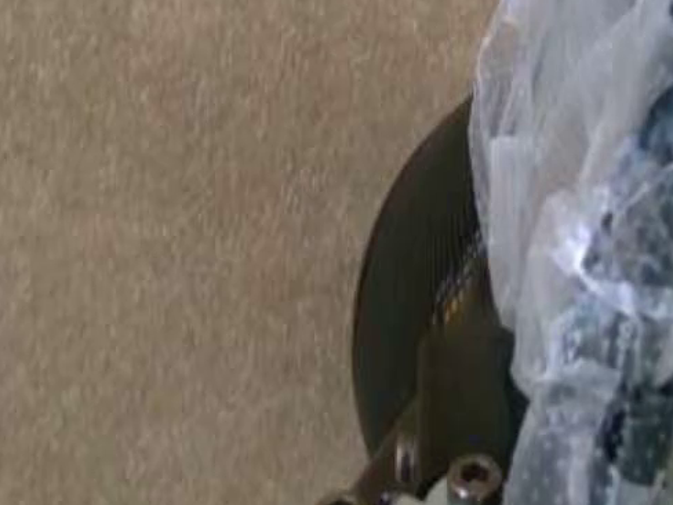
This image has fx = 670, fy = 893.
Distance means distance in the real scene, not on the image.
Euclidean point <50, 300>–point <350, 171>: 18 centimeters.
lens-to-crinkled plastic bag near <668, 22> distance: 9 centimeters.
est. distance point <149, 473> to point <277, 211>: 13 centimeters.
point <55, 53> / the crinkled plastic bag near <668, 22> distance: 38 centimeters.
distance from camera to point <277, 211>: 42 centimeters.
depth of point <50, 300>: 39 centimeters.
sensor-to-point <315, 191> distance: 42 centimeters.
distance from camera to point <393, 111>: 44 centimeters.
